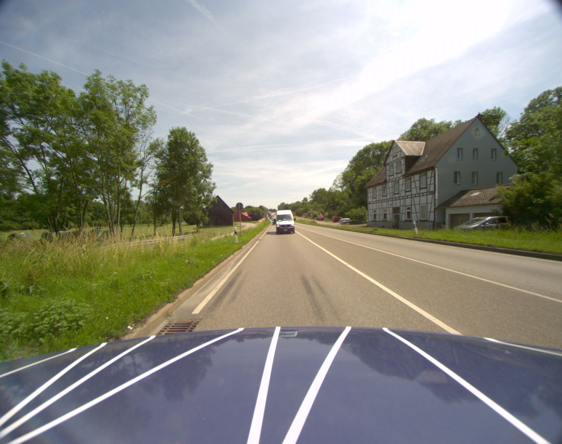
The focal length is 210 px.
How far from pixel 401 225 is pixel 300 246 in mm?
26566

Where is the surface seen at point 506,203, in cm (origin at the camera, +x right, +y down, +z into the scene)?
(1963, -159, 1845)

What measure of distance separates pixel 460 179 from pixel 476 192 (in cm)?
338

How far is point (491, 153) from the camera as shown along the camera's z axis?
27.1 meters

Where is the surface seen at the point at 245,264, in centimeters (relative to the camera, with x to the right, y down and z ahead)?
(-141, 167, 819)

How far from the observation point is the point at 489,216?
20.9 meters

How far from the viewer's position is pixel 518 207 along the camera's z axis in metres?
18.2

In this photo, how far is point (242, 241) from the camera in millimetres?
12932

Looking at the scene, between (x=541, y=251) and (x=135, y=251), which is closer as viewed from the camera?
(x=135, y=251)

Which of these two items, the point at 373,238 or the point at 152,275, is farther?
the point at 373,238

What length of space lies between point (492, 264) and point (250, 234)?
1698cm

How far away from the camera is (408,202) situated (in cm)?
3132

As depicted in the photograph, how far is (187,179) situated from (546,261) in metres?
26.3

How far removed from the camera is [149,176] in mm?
16314

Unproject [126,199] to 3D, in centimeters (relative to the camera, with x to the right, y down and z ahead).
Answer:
(-1564, -230, 2090)

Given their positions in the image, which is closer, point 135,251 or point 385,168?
point 135,251

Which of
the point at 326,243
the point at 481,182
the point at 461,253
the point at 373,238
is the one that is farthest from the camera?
the point at 481,182

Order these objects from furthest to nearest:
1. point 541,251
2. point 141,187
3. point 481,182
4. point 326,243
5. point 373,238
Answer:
point 481,182, point 141,187, point 373,238, point 326,243, point 541,251

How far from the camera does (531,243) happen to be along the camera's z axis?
8.21 meters

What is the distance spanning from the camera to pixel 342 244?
42.1 feet

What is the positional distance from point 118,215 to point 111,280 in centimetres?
1458

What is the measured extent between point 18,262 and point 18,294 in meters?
1.82

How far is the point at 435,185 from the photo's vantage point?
26.7 metres
